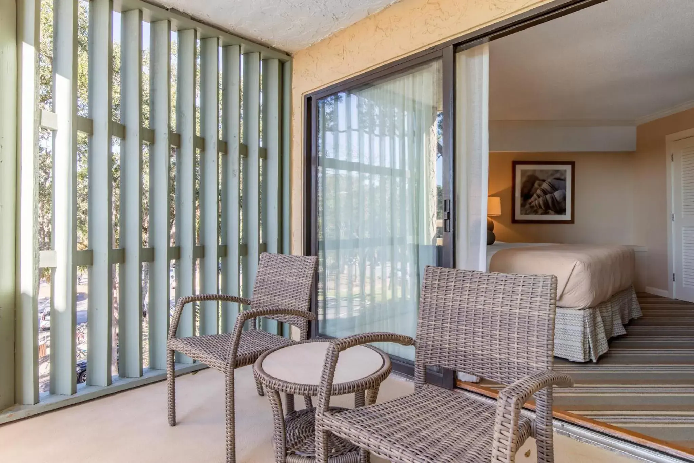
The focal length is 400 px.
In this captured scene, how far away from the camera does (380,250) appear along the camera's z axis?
2.81 m

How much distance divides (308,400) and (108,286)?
4.51 feet

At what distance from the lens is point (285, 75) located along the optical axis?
3.36 m

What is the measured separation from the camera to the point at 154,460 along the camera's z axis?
1704 millimetres

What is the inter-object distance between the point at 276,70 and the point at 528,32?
6.36 ft

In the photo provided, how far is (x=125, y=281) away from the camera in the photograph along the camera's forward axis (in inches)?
99.5

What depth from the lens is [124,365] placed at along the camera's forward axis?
8.31 ft

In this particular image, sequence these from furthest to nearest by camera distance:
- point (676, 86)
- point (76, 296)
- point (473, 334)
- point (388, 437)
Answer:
point (676, 86) > point (76, 296) > point (473, 334) > point (388, 437)

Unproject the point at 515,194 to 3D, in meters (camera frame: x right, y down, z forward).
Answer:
(2.60, -0.57, 6.23)

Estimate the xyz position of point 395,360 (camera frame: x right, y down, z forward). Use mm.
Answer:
(317, 838, 2629)

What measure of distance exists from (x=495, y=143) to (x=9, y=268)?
5320 millimetres

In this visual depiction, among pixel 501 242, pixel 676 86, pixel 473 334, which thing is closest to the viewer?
pixel 473 334

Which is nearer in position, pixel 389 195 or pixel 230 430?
pixel 230 430

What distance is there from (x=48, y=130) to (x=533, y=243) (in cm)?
537

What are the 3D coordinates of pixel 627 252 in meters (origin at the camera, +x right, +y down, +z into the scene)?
(2.77, 0.21, 3.98)

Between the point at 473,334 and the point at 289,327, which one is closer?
the point at 473,334

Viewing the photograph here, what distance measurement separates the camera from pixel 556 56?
3.41 m

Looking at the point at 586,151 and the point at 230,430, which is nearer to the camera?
the point at 230,430

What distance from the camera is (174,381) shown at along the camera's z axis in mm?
1985

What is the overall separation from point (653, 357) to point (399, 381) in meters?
1.95

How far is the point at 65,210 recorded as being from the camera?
226 cm

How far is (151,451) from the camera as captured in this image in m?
1.77

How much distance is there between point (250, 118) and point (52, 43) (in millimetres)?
1283
